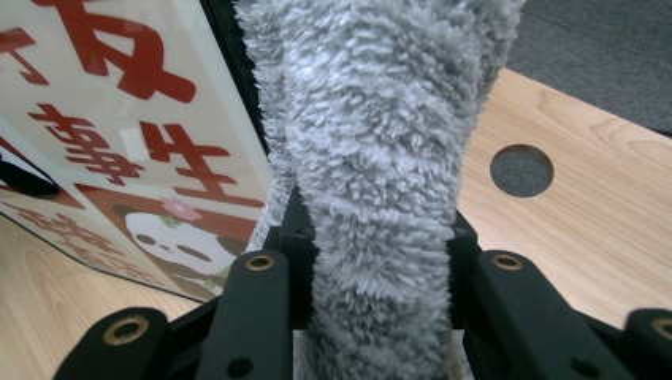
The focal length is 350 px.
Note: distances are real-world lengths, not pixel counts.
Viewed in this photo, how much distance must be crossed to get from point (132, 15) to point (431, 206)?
89 millimetres

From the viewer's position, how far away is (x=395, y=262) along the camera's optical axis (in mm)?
73

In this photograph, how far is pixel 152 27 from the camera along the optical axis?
0.089 metres

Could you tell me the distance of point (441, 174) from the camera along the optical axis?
0.072m

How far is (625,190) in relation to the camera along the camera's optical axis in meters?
0.268

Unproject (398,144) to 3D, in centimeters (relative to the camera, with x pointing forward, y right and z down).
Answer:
(7.0, 1.3, -0.9)

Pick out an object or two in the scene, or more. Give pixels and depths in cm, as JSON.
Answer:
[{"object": "cloth", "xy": [381, 181], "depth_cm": 7.1}]

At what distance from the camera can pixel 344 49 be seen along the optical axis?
69mm

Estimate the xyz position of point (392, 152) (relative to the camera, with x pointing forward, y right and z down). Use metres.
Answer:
(0.070, 0.012, -0.008)

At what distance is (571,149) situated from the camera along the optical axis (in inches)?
11.38

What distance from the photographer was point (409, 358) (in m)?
0.074

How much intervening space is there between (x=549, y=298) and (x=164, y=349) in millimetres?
69

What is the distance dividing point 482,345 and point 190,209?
0.143 meters

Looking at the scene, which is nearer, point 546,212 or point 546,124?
point 546,212

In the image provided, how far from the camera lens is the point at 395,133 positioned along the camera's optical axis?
0.069 metres

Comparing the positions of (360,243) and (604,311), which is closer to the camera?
(360,243)

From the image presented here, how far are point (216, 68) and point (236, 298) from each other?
0.051m

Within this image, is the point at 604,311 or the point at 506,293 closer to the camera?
the point at 506,293
